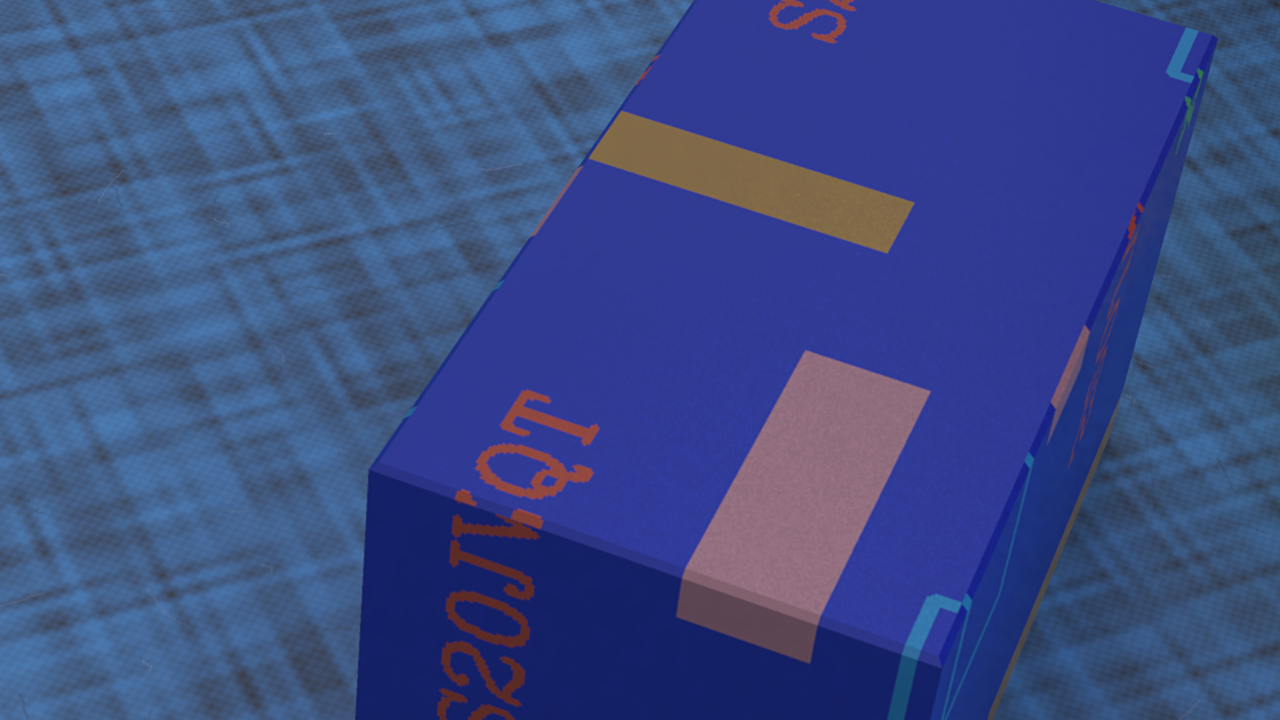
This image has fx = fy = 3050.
(1) How far back from the lens is the point at (x=998, y=359), in centimeters? No need to be exact. Format: JSON
Solution: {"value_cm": 36}
(2) Checking: how far is the point at (x=877, y=147) from my camera right now, in centimeters? No need to be exact. Format: JSON
Solution: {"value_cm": 39}
(3) the depth at the point at (x=1073, y=449), in centimeters? No need to be exact. Format: JSON
Solution: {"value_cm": 40}
(4) What is the distance between the camera and the point at (x=442, y=171), in centimeters? No need to be exact. Format: JSON
Solution: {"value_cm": 50}
(5) At what distance from the camera does the point at (x=705, y=156) appear, in centimeters? No need to be exact. Format: JSON
Solution: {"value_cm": 38}
